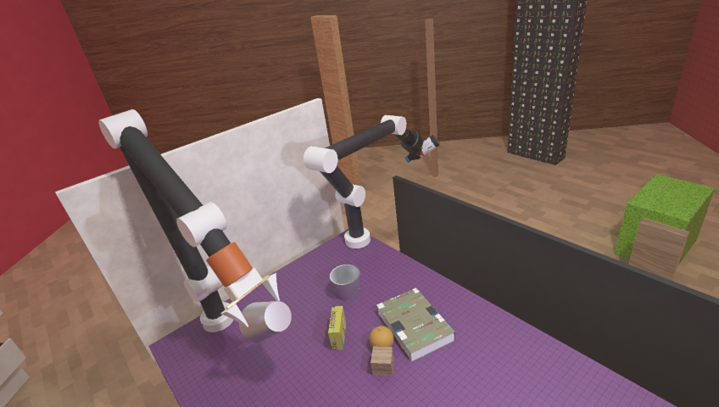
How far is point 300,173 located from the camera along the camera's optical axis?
1.446 m

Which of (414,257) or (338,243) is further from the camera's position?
(414,257)

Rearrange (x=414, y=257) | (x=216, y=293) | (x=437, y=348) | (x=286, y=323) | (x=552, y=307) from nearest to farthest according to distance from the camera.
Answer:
1. (x=286, y=323)
2. (x=437, y=348)
3. (x=216, y=293)
4. (x=552, y=307)
5. (x=414, y=257)

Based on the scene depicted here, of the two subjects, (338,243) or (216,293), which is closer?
(216,293)

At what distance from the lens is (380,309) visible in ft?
3.759

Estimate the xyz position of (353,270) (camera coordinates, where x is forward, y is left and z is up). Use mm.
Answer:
(1261, 17, -204)

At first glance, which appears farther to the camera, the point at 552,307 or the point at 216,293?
the point at 552,307

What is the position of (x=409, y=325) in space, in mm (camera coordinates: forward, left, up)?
(1086, -131, -321)

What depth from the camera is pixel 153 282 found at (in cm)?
122.4

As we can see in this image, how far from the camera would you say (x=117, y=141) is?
37.93 inches

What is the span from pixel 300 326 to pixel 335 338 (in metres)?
0.155

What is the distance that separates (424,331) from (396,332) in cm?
7.2

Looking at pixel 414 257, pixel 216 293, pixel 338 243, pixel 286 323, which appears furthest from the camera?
pixel 414 257

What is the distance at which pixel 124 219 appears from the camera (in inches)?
43.86

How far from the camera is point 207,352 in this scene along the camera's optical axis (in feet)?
3.739

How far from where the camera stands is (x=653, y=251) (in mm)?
1933

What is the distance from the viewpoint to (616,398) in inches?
34.76

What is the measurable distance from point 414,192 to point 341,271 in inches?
19.36

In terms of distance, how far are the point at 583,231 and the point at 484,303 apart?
1.679 metres

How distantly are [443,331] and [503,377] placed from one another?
0.172 metres

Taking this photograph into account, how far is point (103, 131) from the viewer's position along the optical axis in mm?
988

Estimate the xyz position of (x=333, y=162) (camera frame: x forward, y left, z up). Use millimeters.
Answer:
(1219, 77, 122)

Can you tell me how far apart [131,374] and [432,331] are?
1.690 metres
